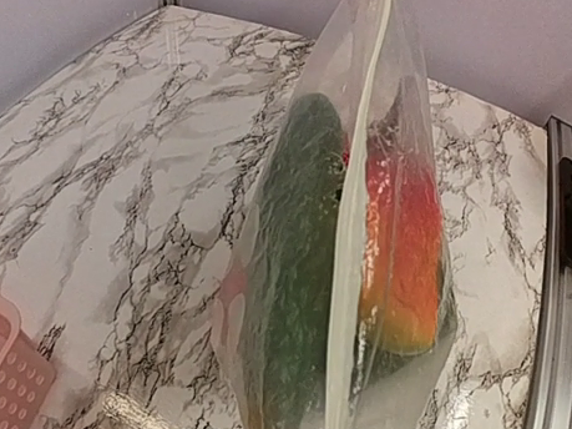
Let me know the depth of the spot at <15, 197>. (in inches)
15.7 in
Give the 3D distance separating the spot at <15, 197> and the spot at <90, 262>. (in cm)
14.2 cm
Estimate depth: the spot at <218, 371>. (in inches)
11.8 in
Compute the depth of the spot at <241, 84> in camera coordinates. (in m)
0.544 m
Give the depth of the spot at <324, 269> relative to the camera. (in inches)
5.3 in
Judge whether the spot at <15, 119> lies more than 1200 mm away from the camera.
No
